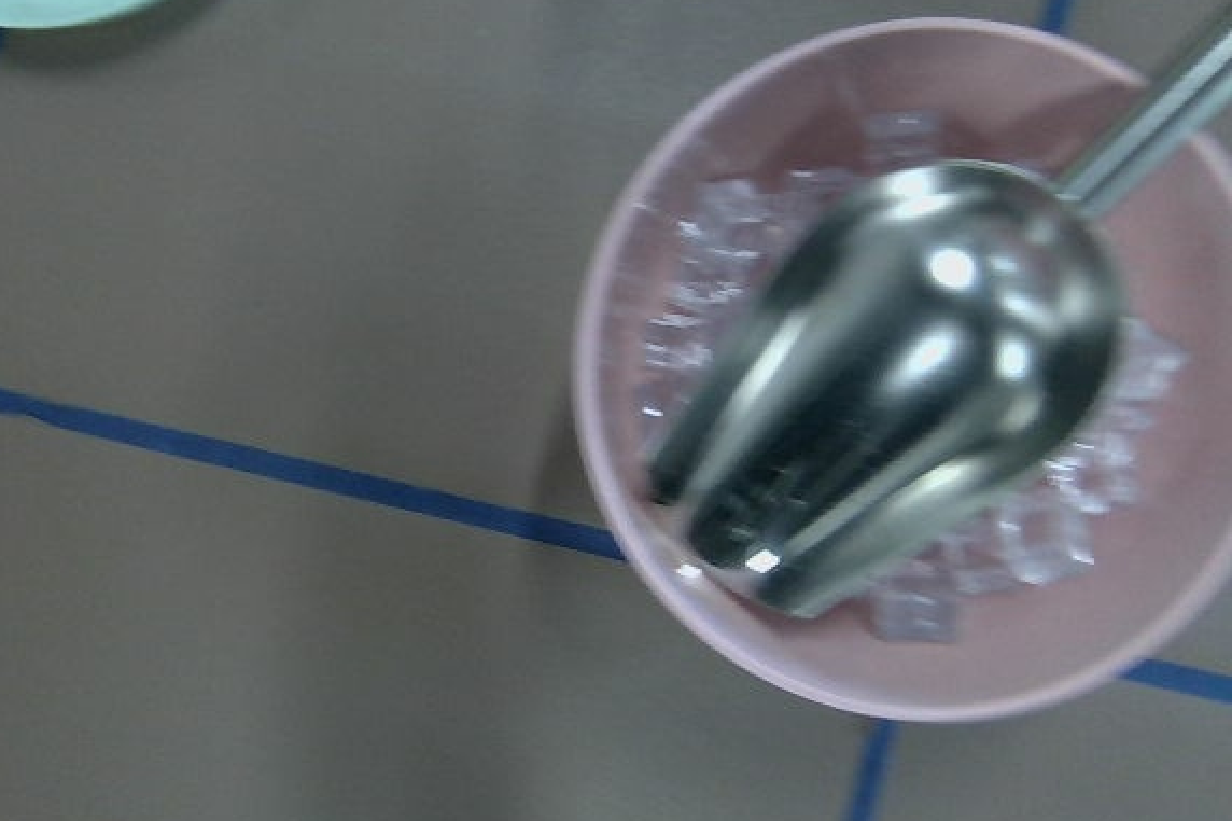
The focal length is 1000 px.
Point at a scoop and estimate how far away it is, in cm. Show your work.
Pixel: (927, 350)
Edges: (866, 185), (1088, 408)
Span in the image = sqrt((1088 - 866)**2 + (408 - 185)**2) = 315 px
Real span ~ 9.1 cm
Distance = focal length * real span / span in the image = 1000 * 9.1 / 315 = 28.9 cm
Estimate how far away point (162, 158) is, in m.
0.39
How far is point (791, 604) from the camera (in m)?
0.31
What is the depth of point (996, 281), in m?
0.30
